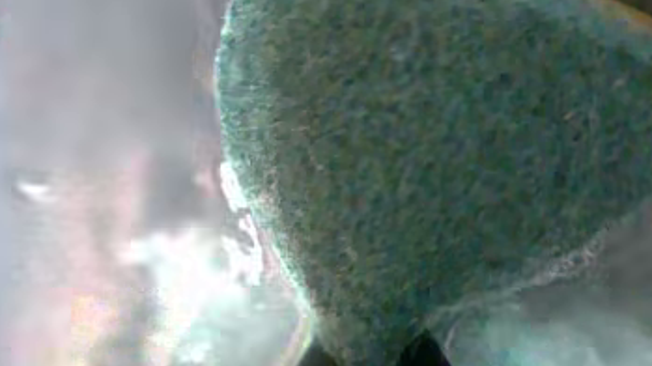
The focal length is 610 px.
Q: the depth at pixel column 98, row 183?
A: 0.112 m.
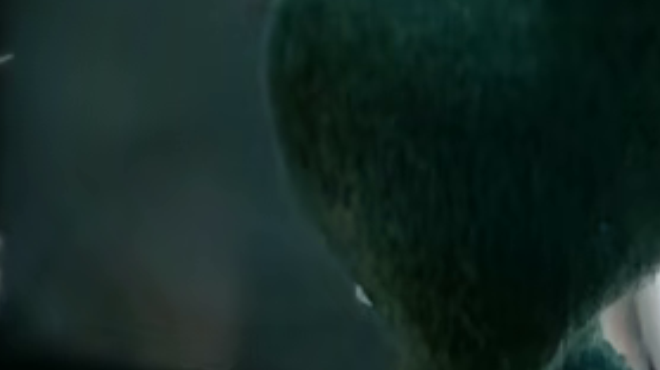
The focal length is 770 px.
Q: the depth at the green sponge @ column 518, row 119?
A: 0.078 m.
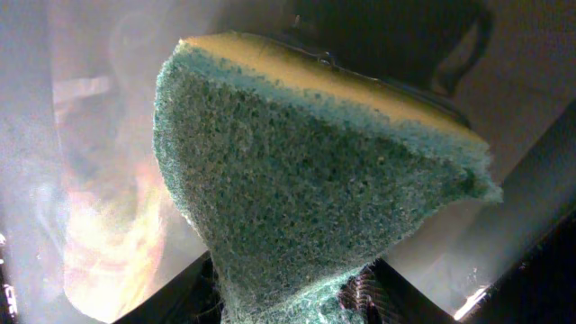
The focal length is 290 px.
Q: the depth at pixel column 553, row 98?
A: 0.072 m.
